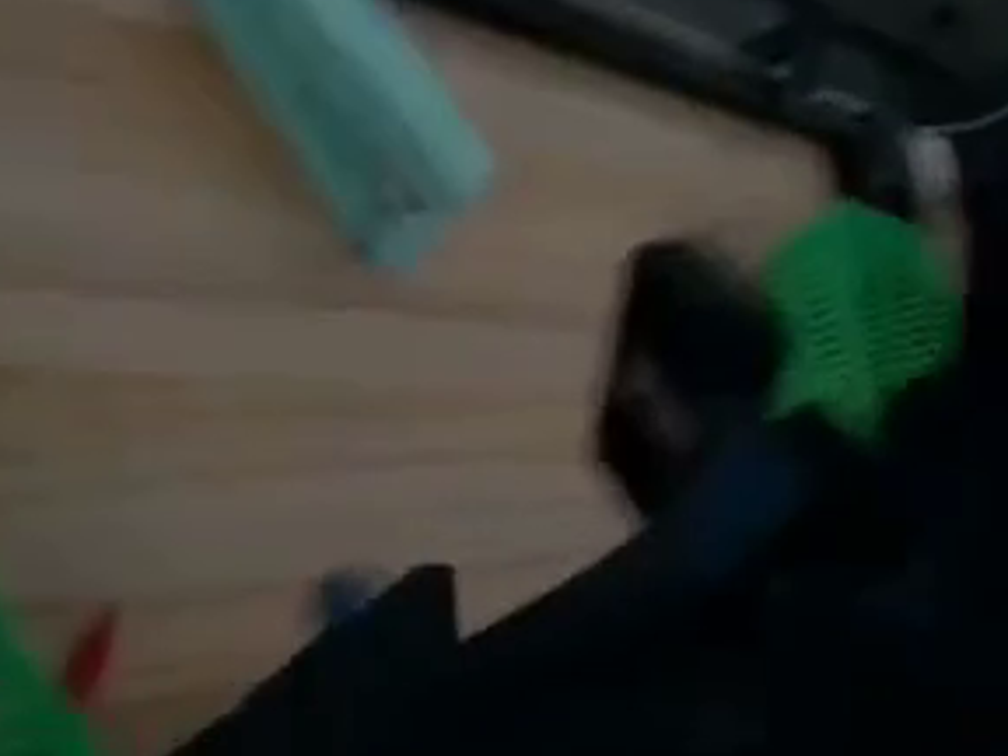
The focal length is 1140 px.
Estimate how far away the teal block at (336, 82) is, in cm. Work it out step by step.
Real size ≈ 5.7 cm
Opposite edges: (273, 125), (412, 31)
Apparent size = √((412 − 273)² + (125 − 31)²) = 168 px
Depth = focal length × real size / apparent size = 1140 × 5.7 / 168 = 38.7 cm
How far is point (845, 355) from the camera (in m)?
0.555
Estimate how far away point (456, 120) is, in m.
0.379
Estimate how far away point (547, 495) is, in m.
0.447
